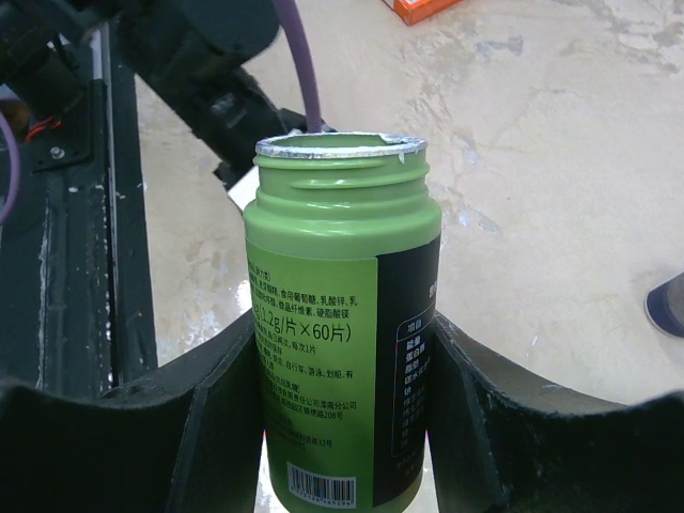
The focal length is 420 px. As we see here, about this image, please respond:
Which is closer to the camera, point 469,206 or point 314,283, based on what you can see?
point 314,283

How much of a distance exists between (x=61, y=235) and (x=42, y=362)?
0.132 m

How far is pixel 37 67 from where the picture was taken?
443 millimetres

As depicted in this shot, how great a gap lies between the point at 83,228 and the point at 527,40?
0.542m

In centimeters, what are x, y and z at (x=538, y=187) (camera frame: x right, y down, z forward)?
(18.6, -7.5, 41.4)

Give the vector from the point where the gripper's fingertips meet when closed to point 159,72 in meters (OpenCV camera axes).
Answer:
(-0.113, -0.132, 0.100)

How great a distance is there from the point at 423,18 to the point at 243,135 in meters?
0.362

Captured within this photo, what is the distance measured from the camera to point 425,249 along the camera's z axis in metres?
0.094

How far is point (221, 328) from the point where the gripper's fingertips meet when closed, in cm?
26.5

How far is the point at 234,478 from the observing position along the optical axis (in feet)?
0.308

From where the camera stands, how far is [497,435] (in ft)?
0.230

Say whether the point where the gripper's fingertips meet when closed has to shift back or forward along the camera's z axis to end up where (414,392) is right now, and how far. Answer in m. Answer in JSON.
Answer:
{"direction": "back", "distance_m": 0.044}

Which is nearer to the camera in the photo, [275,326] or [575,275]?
[275,326]

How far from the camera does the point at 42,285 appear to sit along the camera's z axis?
0.408m

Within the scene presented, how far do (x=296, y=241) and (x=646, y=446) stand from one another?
6.4cm

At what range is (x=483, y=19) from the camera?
0.514 m

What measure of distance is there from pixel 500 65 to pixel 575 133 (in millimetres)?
120

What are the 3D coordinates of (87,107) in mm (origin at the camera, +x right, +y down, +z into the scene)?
(-313, -185, 493)

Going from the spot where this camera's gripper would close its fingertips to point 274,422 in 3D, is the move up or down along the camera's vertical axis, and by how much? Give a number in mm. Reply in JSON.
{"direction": "down", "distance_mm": 23}

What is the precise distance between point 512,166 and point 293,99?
0.837 feet

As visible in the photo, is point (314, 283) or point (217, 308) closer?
point (314, 283)

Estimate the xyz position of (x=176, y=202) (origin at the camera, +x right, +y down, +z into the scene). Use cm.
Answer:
(-18.3, -6.4, 44.2)

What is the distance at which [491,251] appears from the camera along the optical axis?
39.1 centimetres

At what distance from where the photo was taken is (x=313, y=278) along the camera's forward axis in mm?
87

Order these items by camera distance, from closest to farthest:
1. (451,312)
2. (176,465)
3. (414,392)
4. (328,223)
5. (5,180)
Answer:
1. (176,465)
2. (328,223)
3. (414,392)
4. (451,312)
5. (5,180)

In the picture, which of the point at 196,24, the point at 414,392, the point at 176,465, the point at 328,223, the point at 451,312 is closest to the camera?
the point at 176,465

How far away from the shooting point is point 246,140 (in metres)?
0.286
